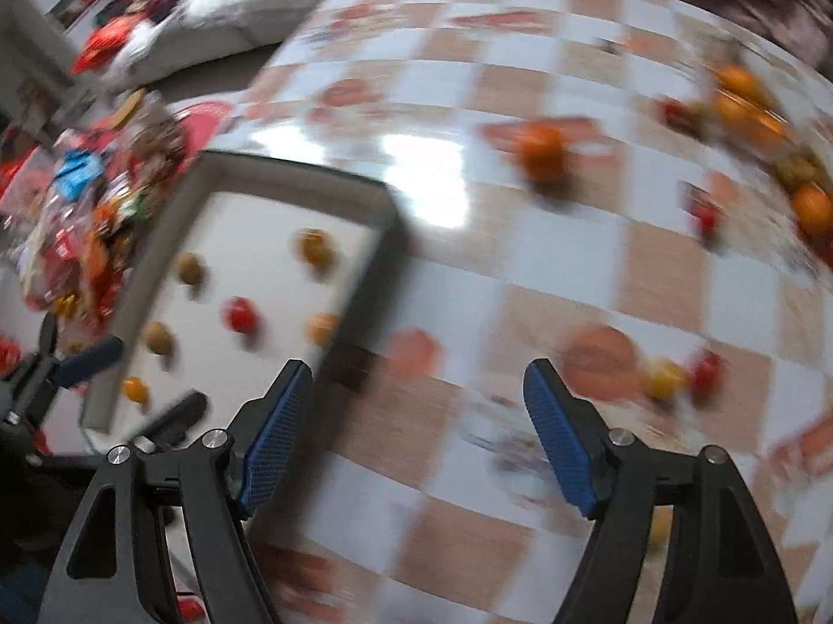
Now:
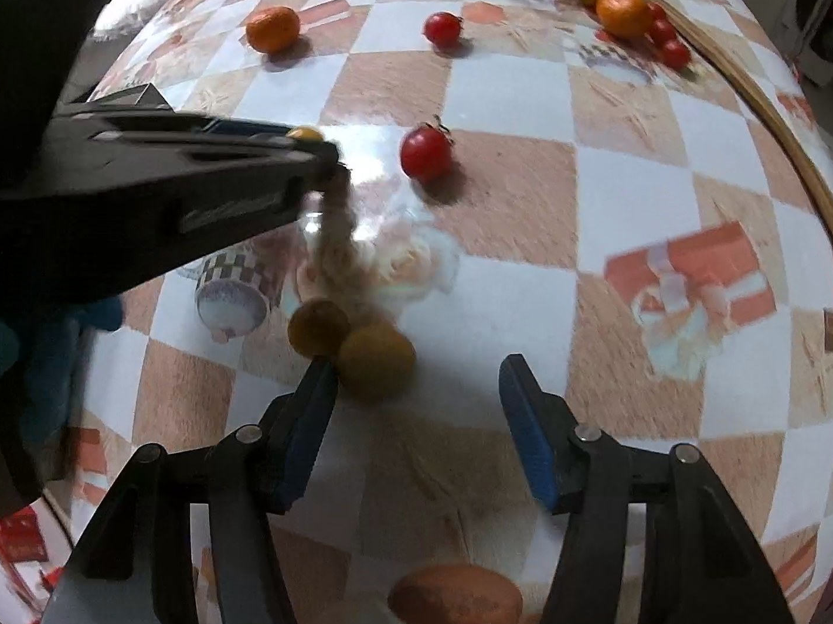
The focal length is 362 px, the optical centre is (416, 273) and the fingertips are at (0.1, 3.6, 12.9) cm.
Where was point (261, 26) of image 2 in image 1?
[543, 154]
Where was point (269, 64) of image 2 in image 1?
[540, 197]
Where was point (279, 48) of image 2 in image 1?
[550, 180]
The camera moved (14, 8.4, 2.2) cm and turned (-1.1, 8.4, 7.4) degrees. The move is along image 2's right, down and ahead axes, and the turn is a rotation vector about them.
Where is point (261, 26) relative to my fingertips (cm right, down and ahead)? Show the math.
Same point in image 1: (543, 154)
Lens distortion: too large to triangulate
Depth by eye ≈ 18.3 cm
Right of the camera ≈ -10.4 cm
Down from the camera ≈ -16.5 cm
Offset = (right, down, depth) − fingertips = (-10.4, -16.5, 18.3) − (0.1, 3.6, 12.9) = (-10.5, -20.1, 5.4) cm
Between the fingers? no
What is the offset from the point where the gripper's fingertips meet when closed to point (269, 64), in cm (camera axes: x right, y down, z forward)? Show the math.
Same point in image 1: (540, 197)
Lens distortion: too large to triangulate
Depth by eye ≈ 20.4 cm
Right of the camera ≈ -10.1 cm
Down from the camera ≈ -14.4 cm
Offset = (right, down, depth) − fingertips = (-10.1, -14.4, 20.4) − (0.1, 3.6, 12.9) = (-10.2, -18.0, 7.5) cm
Between the fingers? no
